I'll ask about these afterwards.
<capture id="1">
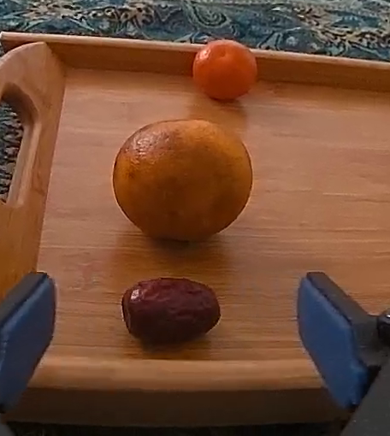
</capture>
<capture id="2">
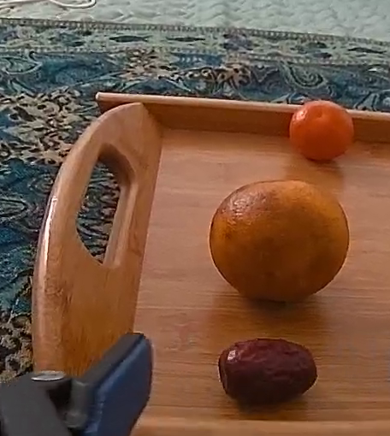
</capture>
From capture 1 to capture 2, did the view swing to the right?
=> no
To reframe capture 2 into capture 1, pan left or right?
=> right
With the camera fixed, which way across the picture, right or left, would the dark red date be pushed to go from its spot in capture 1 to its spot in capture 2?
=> right
